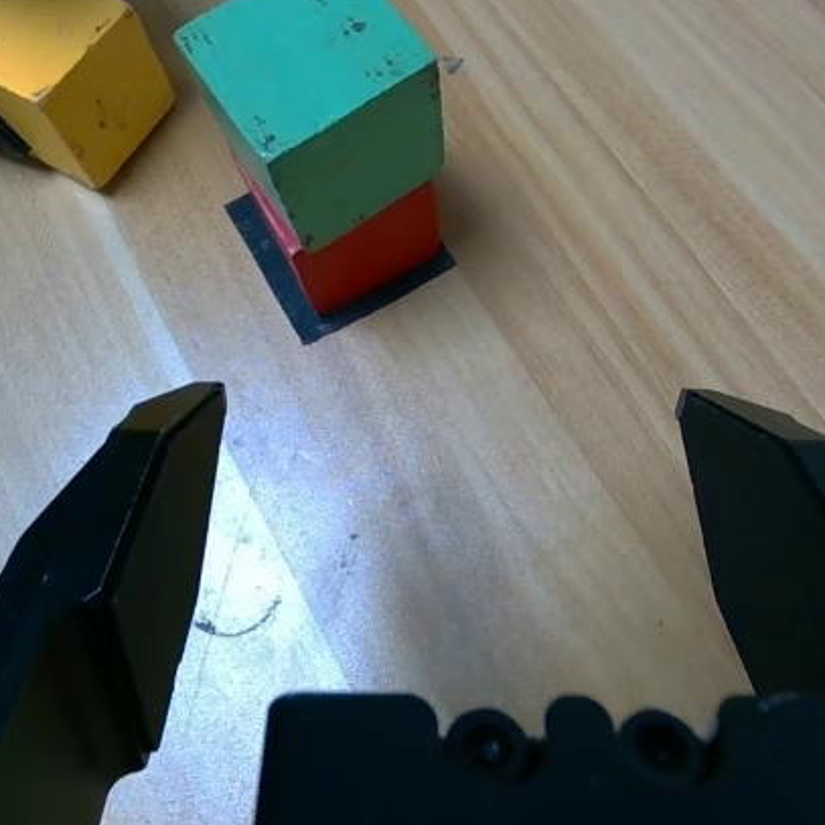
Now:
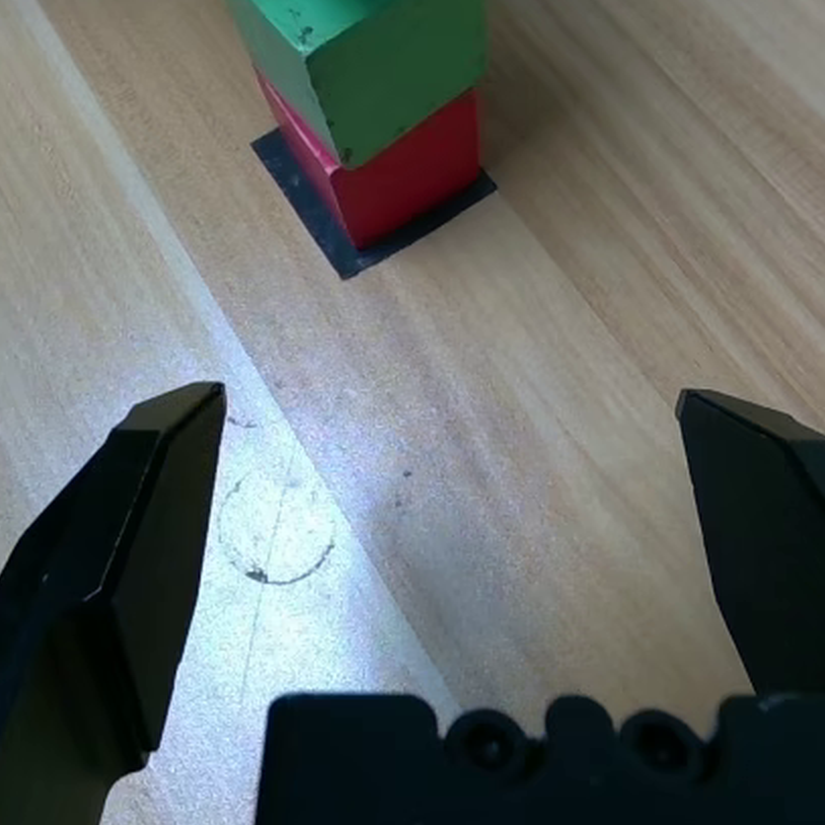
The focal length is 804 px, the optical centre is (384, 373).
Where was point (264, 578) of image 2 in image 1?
[212, 630]
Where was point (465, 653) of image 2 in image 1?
hidden
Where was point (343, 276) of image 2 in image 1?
[304, 341]
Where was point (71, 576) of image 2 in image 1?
on the gripper
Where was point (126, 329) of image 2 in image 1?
[95, 379]
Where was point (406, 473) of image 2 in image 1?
[352, 535]
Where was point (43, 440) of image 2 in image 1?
[8, 483]
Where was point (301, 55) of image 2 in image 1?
[263, 160]
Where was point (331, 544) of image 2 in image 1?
[277, 599]
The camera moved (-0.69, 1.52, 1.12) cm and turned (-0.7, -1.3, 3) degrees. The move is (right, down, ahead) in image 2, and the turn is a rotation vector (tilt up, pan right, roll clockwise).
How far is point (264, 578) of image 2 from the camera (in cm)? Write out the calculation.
Same point in image 1: (212, 630)
Lens distortion: small
Corrected for the turn = (212, 630) rotated by (0.7, 1.3, -3) degrees = (245, 626)
Parallax in y = 626 - 578 = 48 px
Pixels from centre = 626 - 373 = 253 px
Depth = (focal length × move down - pixels from centre × move ahead) / parallax = (804 × 1.52 - 253 × 1.12) / 48 = (1222.08 - 283.36) / 48 = 938.72 / 48 = 19.6 cm
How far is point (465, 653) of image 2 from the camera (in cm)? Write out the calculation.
Same point in image 1: hidden, so can't triangulate
Depth by eye ≈ 18.2 cm
